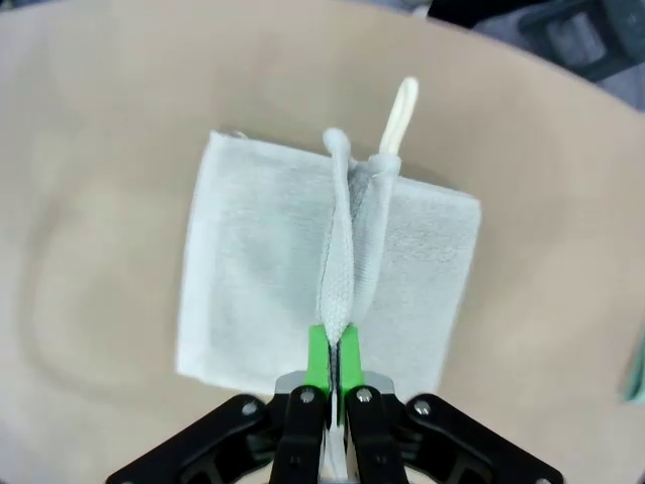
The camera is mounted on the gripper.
Camera distance of point (371,357)? Measure in mm. Answer: 267 mm.
If I'm looking through this camera, how far away is point (194,153)? Measure in mm. Answer: 237 mm.
What depth does the camera see point (335,87) at? Measure in mm. Answer: 233 mm.
How far off is point (531,379) from whoever took this picture? Measure in mm. Answer: 282 mm.
Can you estimate how far point (191,79) is from point (194,153)? Measure in mm. Answer: 53 mm.
Depth-wise, point (186,434) or point (191,79): which comes first? Answer: Point (186,434).
Based on this photo, what's the distance between point (371,357) and point (531,379)? Measure in mm. Answer: 159 mm.
